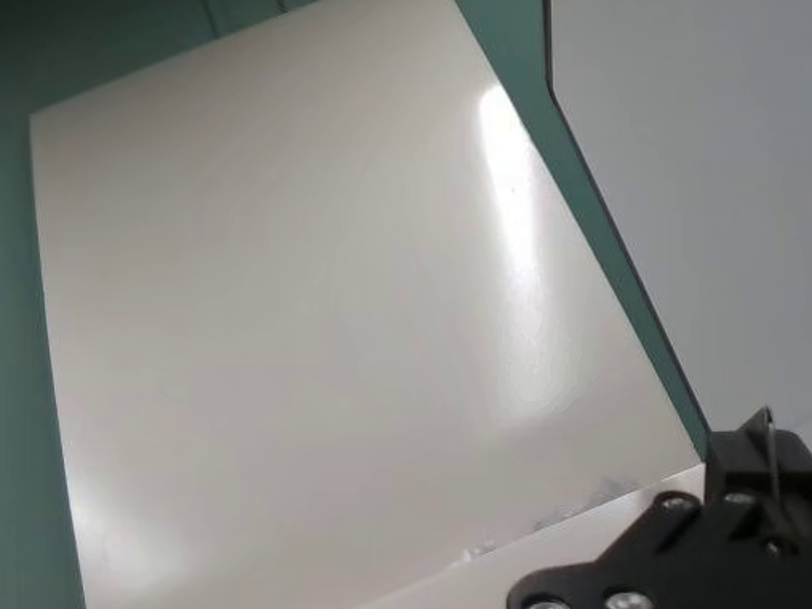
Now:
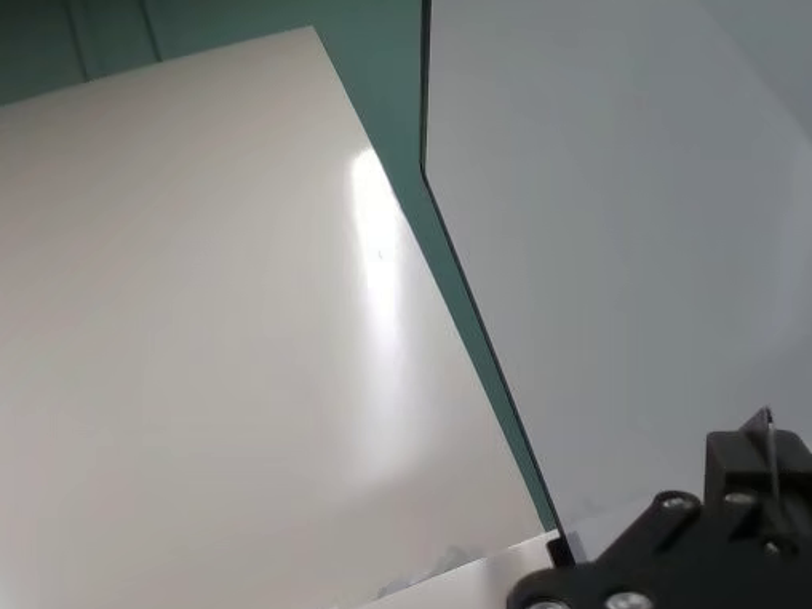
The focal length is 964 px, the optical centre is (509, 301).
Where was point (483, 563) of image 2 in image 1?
[636, 496]
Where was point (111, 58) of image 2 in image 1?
[238, 14]
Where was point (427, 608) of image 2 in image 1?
[583, 543]
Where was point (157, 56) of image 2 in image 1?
[282, 7]
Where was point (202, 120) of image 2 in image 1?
[329, 68]
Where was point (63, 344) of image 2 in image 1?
[214, 297]
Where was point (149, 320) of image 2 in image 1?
[293, 269]
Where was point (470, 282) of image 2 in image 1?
[608, 203]
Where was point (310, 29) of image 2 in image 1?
out of view
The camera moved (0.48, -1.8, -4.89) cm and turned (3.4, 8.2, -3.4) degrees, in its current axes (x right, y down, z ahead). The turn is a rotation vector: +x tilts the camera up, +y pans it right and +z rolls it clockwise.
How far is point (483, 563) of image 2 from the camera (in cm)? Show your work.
Match in image 1: (636, 496)
Lens distortion: small
Corrected for the turn = (636, 496) rotated by (-3.4, -8.2, 3.4) degrees = (485, 558)
Shift in y = 558 − 563 = -5 px, too small to triangulate
Depth ≈ 118.6 cm
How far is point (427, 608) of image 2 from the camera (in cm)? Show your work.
Match in image 1: (583, 543)
Lens distortion: small
Corrected for the turn = (583, 543) rotated by (-3.4, -8.2, 3.4) degrees = (428, 605)
Shift in y = 605 − 608 = -3 px, too small to triangulate
Depth ≈ 114.6 cm
